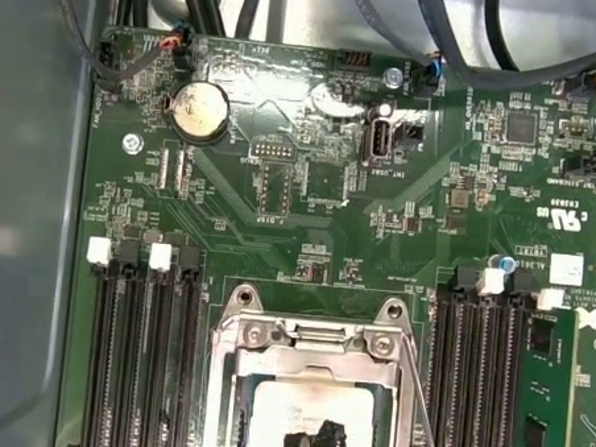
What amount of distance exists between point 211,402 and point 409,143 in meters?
0.120

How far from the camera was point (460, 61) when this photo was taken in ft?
0.581

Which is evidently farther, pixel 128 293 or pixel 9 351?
pixel 128 293

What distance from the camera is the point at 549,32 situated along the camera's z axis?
0.225 m

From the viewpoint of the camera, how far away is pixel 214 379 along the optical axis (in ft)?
0.611

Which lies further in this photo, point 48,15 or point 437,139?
point 437,139

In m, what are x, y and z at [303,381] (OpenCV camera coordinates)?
(0.002, 0.056, 0.185)

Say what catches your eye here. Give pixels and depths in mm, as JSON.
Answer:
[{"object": "cpu", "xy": [282, 416], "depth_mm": 182}]

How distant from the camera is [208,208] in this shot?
0.632ft

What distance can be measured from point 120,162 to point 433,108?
12.0cm

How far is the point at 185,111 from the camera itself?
0.188 meters

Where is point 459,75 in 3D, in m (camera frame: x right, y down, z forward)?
(0.056, -0.051, 0.184)

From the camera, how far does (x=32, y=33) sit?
5.74 inches

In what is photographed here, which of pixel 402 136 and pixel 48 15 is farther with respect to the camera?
pixel 402 136

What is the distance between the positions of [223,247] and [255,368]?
4.5cm

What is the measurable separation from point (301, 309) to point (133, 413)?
71 millimetres

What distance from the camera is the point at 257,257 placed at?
0.193 metres

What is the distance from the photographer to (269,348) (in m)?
0.186
